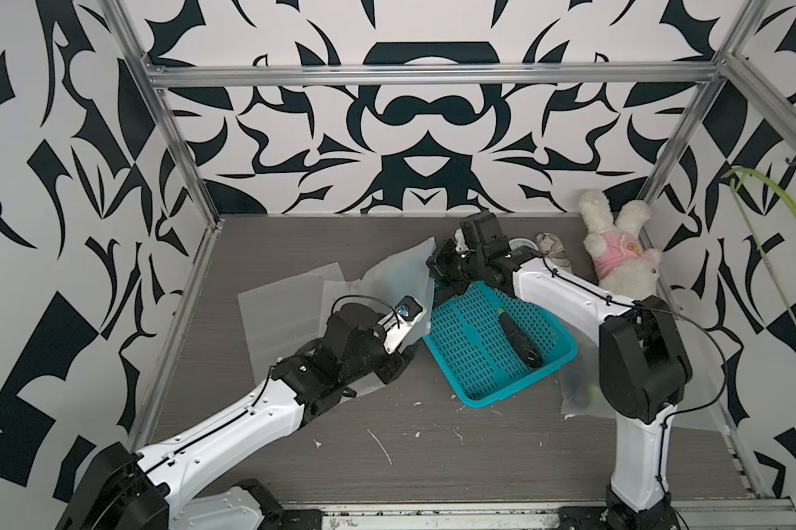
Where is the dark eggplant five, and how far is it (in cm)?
(527, 349), 93.1 cm
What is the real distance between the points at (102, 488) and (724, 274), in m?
1.103
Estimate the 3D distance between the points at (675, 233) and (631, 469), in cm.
70.0
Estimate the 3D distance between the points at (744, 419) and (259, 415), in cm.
93.2
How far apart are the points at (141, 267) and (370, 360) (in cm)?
59.1
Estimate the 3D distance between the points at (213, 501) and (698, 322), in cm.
101.7
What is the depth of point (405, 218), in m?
1.261
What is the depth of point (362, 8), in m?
0.852
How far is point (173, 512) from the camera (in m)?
0.421
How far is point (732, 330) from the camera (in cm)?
92.5
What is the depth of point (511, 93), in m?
0.997
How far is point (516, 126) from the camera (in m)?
1.059
